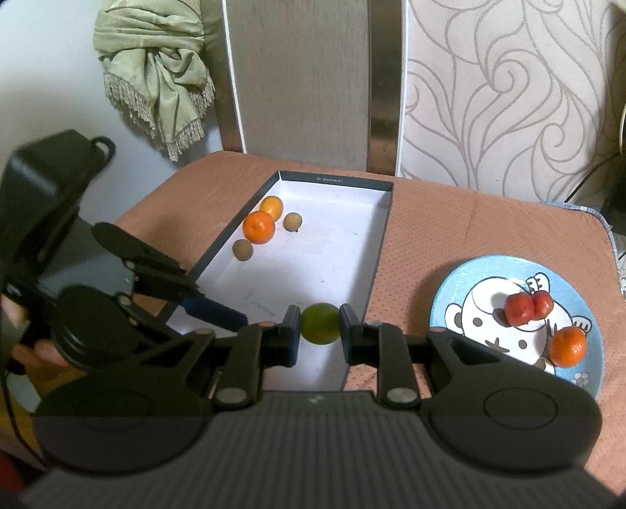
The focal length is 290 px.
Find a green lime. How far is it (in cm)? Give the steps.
Location: (320, 318)
Endpoints: (320, 303), (320, 344)
Size in the image = 344 - 303 = 41 px
True size ≈ 2.1 cm
Distance = focal length * true size / size in the image = 290 * 2.1 / 41 = 14.9 cm
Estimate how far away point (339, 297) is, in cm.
28.9
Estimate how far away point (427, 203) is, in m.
0.41
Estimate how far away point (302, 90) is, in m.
0.49
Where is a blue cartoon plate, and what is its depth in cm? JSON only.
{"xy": [468, 304], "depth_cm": 26.2}
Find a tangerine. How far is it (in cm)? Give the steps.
Location: (259, 228)
Endpoints: (258, 210), (258, 243)
Size in the image = 243 - 210 = 33 px
True size ≈ 3.9 cm
Distance = focal length * true size / size in the image = 290 * 3.9 / 33 = 34.3 cm
